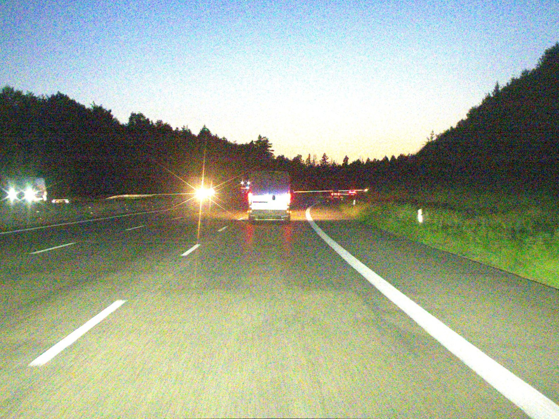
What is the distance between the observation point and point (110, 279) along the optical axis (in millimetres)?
20664

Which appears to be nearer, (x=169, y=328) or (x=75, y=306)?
(x=169, y=328)

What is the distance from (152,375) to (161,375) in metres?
0.12

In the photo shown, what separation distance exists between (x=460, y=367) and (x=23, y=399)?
4041 mm

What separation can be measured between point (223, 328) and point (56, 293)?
5088 mm

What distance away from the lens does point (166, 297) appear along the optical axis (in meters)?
17.6

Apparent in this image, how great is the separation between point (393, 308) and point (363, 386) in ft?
21.4

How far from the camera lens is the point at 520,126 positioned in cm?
7951

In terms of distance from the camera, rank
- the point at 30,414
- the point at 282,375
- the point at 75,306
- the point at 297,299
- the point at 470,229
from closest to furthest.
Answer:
the point at 30,414 < the point at 282,375 < the point at 75,306 < the point at 297,299 < the point at 470,229

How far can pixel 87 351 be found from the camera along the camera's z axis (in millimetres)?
11535

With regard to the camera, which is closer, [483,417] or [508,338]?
[483,417]

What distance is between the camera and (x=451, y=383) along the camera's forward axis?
386 inches

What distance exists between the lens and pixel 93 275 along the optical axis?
21.5 m

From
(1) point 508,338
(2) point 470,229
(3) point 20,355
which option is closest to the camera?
(3) point 20,355

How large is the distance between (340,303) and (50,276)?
6.62 metres

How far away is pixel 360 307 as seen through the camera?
16465 millimetres

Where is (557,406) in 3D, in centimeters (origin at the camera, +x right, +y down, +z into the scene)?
(204, 144, 882)

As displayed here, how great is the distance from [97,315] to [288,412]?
679 cm

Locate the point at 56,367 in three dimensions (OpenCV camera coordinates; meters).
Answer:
(-1.95, 1.37, 10.47)

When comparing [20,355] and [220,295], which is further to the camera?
[220,295]

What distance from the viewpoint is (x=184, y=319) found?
1455 centimetres

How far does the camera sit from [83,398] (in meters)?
8.93

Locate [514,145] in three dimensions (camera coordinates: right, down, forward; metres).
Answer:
(13.87, -3.78, 70.76)
